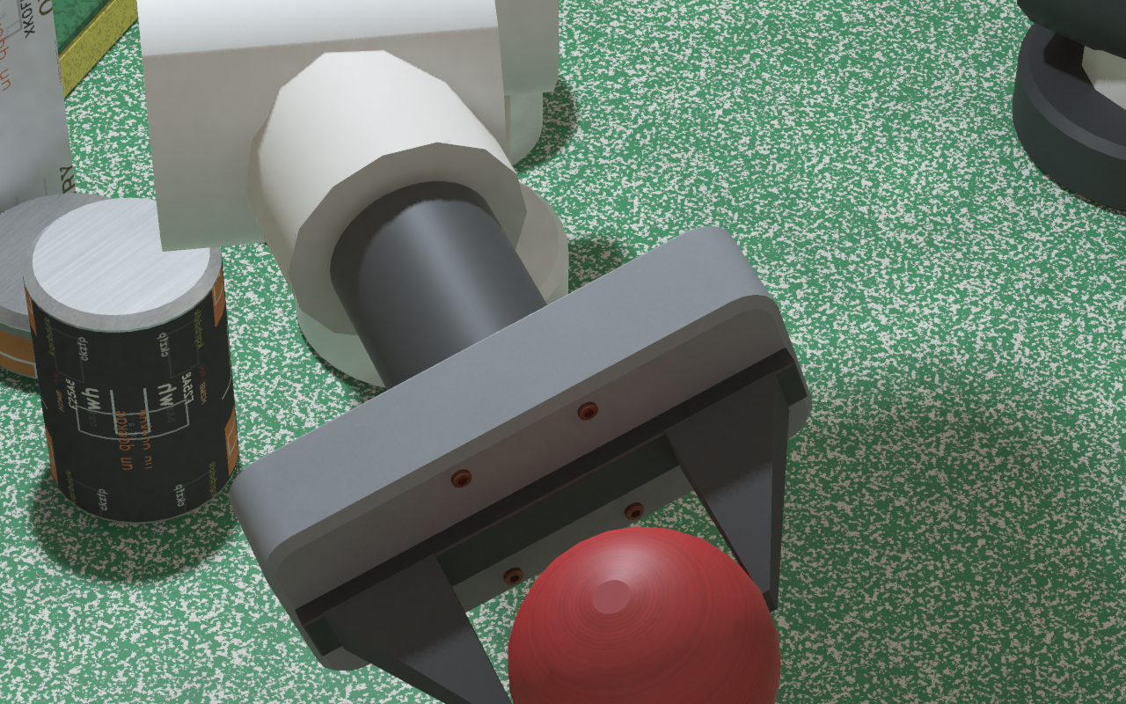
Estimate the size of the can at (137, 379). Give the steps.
True span ≈ 12.6 cm
Edge pixels: (112, 199), (158, 521)
Span in the image = √((158 − 112)² + (521 − 199)²) = 325 px
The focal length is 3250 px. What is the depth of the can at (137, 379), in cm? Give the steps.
Depth = focal length × true span ÷ span in the image = 3250 × 12.6 ÷ 325 = 126.0 cm
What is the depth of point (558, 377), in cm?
77.0
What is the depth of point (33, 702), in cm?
119.5
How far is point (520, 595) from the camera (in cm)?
123.5
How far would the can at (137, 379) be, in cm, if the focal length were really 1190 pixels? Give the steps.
Depth = focal length × true span ÷ span in the image = 1190 × 12.6 ÷ 325 = 46.1 cm
